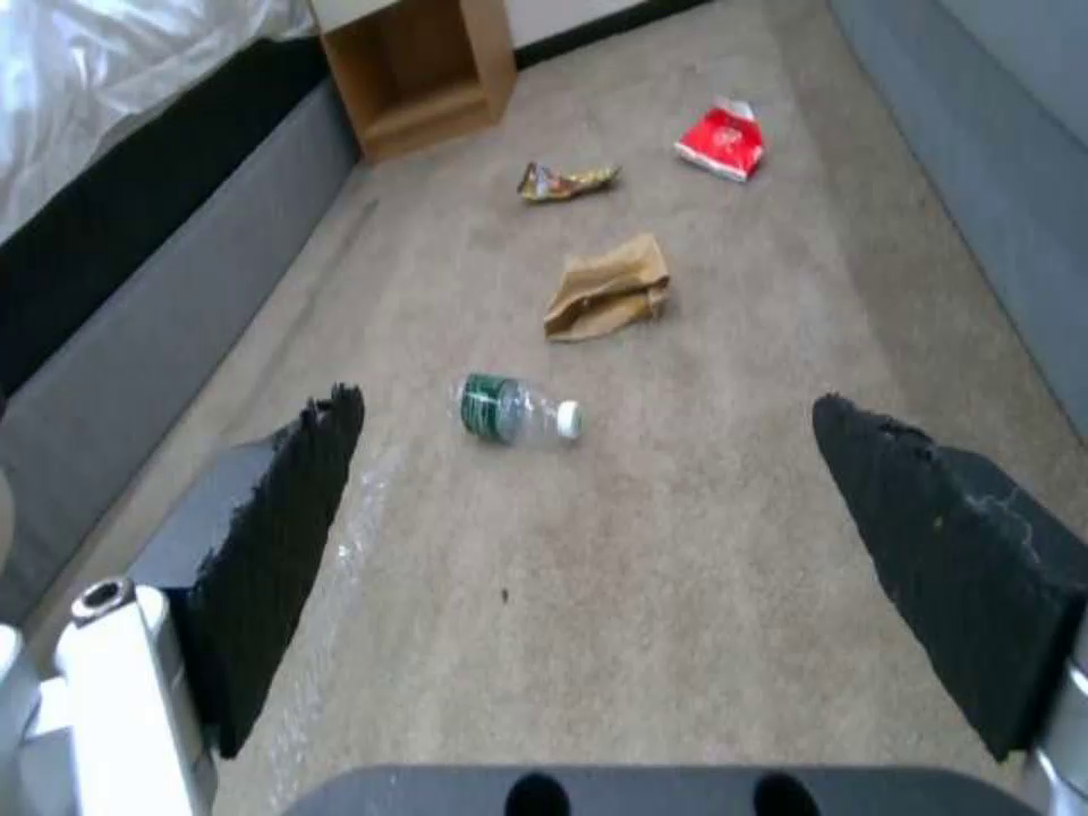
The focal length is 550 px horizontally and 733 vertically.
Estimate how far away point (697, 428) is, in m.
0.612
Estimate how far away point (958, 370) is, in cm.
55.1
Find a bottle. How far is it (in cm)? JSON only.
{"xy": [515, 410], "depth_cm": 65.9}
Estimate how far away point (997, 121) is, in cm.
52.8
